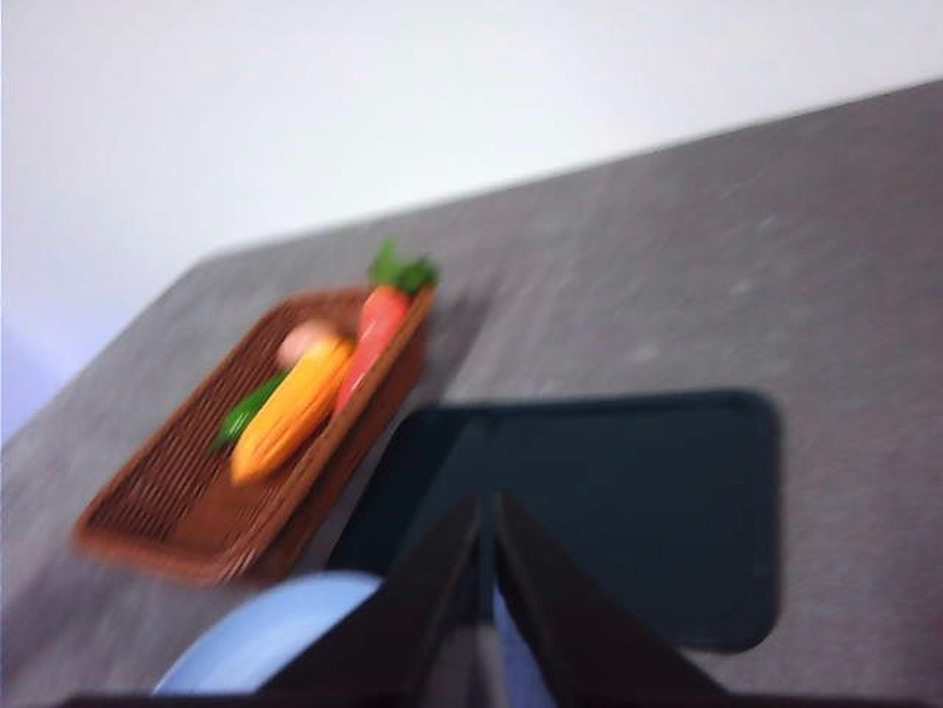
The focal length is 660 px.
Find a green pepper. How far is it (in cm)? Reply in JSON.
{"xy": [243, 412], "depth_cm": 53.9}
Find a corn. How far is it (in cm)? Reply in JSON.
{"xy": [299, 404], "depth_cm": 51.3}
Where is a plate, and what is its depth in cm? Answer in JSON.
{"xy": [243, 649], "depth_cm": 38.6}
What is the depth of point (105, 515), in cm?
49.4
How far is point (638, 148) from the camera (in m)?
0.726
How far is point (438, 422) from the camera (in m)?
0.501
